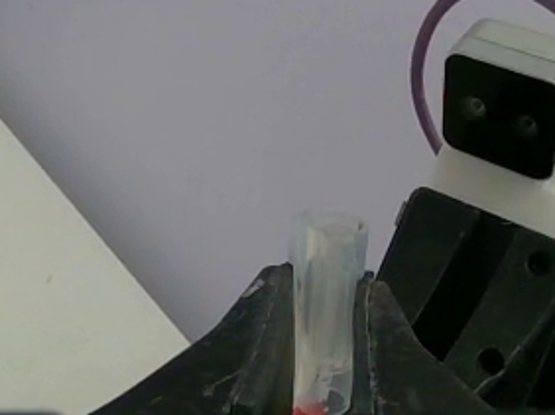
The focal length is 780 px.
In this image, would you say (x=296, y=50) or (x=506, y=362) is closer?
(x=506, y=362)

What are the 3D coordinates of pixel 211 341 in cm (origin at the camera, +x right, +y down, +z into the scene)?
(-0.9, 1.8, 10.7)

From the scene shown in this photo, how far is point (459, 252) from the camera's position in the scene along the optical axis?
23.3cm

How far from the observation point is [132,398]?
0.088 metres

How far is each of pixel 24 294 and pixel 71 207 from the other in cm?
18.7

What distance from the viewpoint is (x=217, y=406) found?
8.4 centimetres

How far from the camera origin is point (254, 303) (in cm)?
12.5

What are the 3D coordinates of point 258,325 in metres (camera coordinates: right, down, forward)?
(-0.003, 0.017, 0.114)

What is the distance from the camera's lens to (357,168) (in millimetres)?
824

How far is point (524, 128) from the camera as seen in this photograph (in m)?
0.237

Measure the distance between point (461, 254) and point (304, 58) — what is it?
0.624 m

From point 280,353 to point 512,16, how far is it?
704 millimetres

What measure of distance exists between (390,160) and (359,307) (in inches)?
27.42

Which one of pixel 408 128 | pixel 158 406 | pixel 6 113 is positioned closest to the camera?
pixel 158 406

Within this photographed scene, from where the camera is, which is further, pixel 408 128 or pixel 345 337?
pixel 408 128

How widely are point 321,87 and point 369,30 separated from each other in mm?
78

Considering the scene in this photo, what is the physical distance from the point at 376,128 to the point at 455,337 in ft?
1.954

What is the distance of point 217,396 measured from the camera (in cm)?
8.7

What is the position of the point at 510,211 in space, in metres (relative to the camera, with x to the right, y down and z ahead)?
(0.076, 0.001, 0.245)

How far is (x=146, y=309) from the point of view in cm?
84.7

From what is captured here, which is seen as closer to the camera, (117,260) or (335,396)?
(335,396)

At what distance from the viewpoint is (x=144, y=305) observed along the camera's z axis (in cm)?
84.7

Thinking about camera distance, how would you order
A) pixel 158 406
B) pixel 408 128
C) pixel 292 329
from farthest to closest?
pixel 408 128 > pixel 292 329 > pixel 158 406
